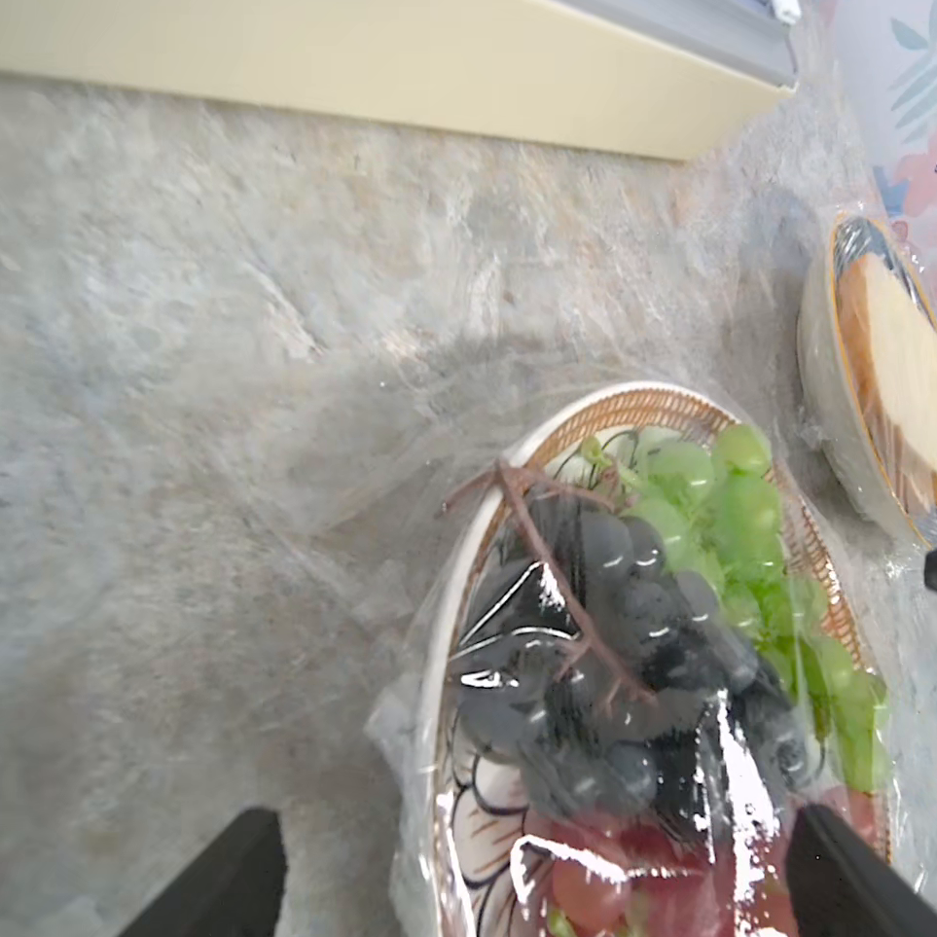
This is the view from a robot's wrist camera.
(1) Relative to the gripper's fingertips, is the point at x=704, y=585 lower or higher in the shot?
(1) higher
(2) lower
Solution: (1)
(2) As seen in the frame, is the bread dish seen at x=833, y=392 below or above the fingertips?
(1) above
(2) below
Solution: (1)
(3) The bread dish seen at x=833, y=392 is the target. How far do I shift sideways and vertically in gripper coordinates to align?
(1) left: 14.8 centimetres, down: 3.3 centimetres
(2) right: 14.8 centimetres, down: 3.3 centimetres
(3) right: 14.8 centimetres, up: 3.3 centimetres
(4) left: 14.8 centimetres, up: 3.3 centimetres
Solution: (2)
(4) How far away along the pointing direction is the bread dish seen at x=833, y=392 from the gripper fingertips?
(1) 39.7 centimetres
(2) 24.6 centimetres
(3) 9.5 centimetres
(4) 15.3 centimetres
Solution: (2)
